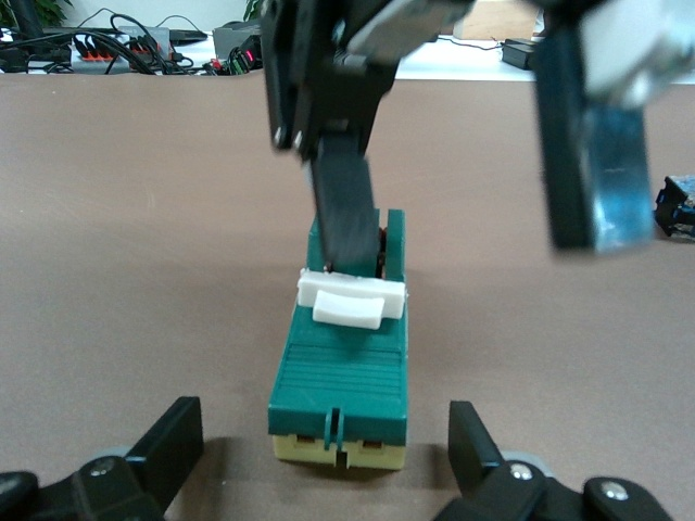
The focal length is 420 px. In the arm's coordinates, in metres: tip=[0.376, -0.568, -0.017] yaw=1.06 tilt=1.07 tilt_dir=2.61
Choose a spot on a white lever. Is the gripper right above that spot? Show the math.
White lever: pixel (350, 299)
Where the gripper would land: (324, 424)
Error right in the image ≈ 0.009 m
Error up in the image ≈ 0.018 m
Image right, in the arm's axes = (cos(yaw), sin(yaw)) = (cos(1.06), sin(1.06)) = (0.489, 0.872)
Image up, in the arm's axes = (-sin(yaw), cos(yaw)) = (-0.872, 0.489)
Move = error right * image right + error up * image up = 0.009 * (0.489, 0.872) + 0.018 * (-0.872, 0.489) = (-0.011, 0.017) m
Target = tip + move = (0.376, -0.568) + (-0.011, 0.017) = (0.365, -0.551) m
Distance to move = sqrt((-0.011)^2 + 0.017^2) = 0.02025 m
Lined up (within 0.02 m)? 0.02025 >= 0.02, so no
